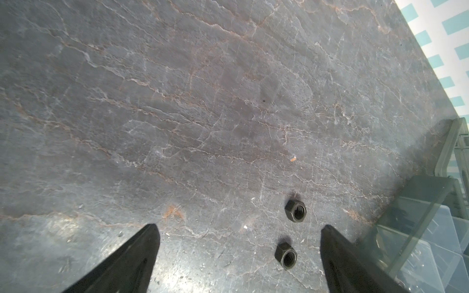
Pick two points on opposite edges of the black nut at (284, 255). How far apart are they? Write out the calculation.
Actual span ≈ 2.0 cm
Edges: (278, 261), (293, 249)
Apparent span = √((293 - 278)² + (261 - 249)²) = 19 px
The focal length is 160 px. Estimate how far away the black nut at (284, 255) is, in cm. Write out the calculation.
Distance from the camera = focal length · actual span / apparent span = 160 · 2.0 / 19 = 16.8 cm
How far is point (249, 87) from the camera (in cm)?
17.7
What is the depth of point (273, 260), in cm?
18.1
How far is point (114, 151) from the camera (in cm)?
13.2
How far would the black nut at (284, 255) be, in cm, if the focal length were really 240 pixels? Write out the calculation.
Distance from the camera = focal length · actual span / apparent span = 240 · 2.0 / 19 = 25.3 cm
